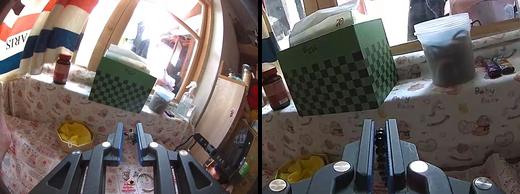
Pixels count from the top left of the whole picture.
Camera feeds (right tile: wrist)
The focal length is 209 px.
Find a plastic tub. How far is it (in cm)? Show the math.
Position in the image: (449, 53)
Edges: (439, 17), (457, 85)
Size in the image = sqrt((457 - 439)^2 + (85 - 17)^2) = 70 px
Physical size ≈ 10.8 cm
Depth = focal length * physical size / size in the image = 209 * 10.8 / 70 = 32.2 cm
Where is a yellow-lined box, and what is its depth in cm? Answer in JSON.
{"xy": [302, 167], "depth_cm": 41.2}
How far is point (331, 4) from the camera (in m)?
0.517
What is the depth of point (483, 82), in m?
0.286
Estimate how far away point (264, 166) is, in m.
0.554
